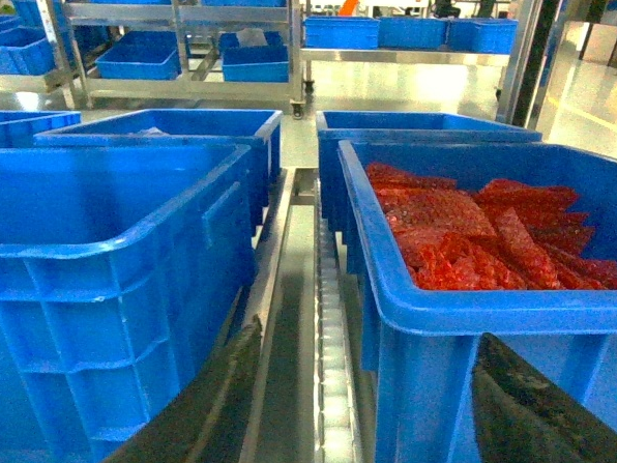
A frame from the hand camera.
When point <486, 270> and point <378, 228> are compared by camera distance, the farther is point <486, 270>.
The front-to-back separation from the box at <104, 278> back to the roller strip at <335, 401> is 0.14 metres.
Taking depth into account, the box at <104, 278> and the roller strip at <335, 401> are 0.23 metres apart.
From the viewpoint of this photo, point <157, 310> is 0.27 metres away.
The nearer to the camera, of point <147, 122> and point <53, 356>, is point <53, 356>.
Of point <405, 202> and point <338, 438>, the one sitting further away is point <405, 202>.
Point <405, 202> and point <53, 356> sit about 0.44 metres from each other.
